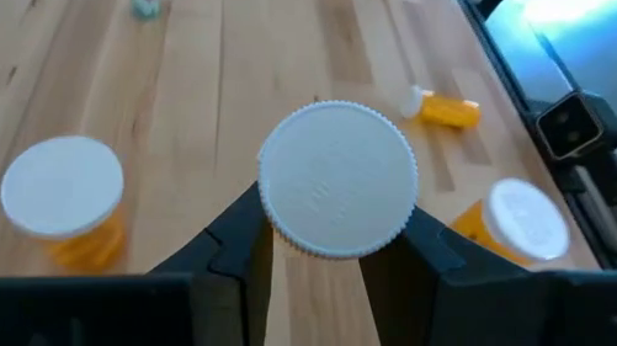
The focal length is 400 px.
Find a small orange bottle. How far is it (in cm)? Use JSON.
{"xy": [446, 111], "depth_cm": 32.4}
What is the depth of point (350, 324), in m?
0.223
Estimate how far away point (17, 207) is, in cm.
15.4
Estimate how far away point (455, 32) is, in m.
0.432
